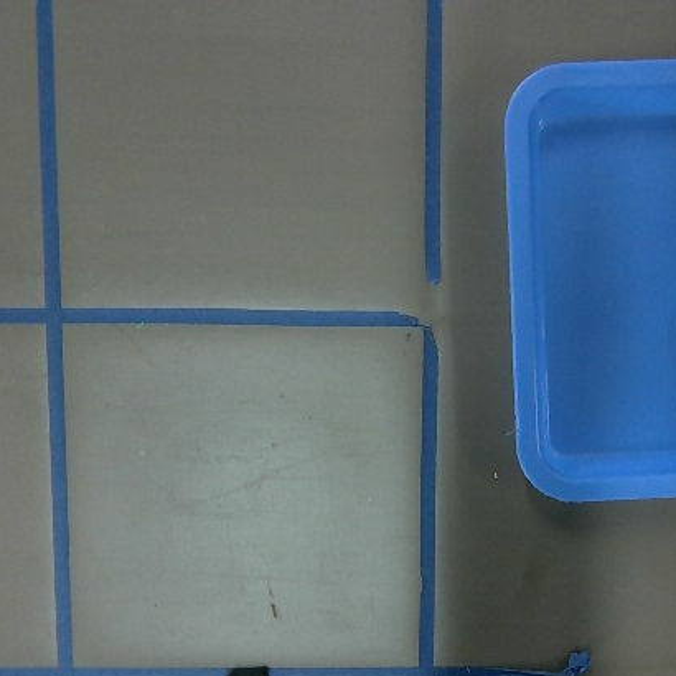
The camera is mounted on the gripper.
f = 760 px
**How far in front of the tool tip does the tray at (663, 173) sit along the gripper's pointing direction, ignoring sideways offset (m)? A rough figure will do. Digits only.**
0.35

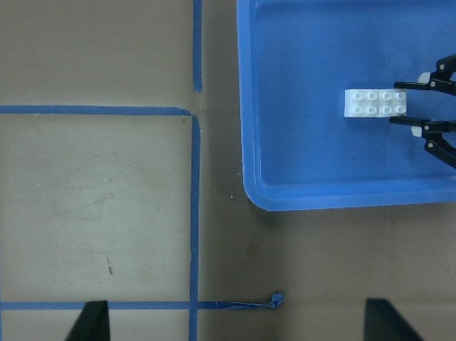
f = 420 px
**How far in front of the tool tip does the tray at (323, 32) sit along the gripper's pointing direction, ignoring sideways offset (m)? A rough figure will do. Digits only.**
0.35

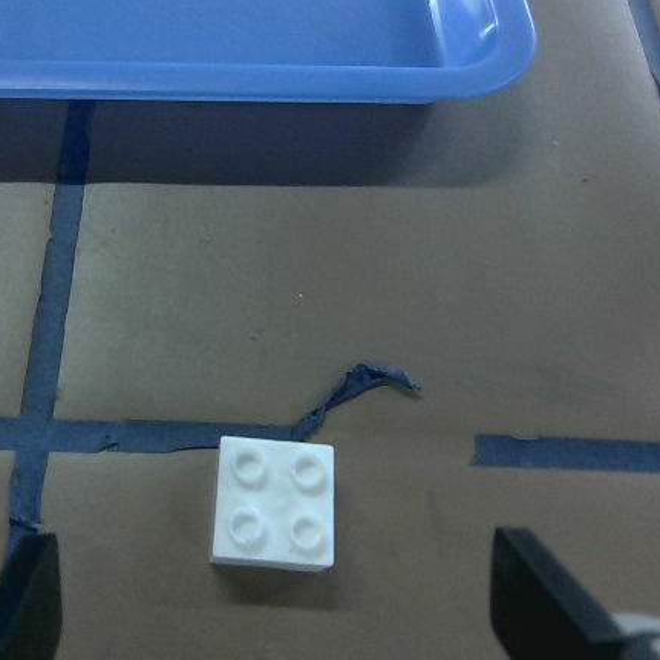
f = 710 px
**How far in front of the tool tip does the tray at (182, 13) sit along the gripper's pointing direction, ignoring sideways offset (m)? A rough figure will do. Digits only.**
0.15

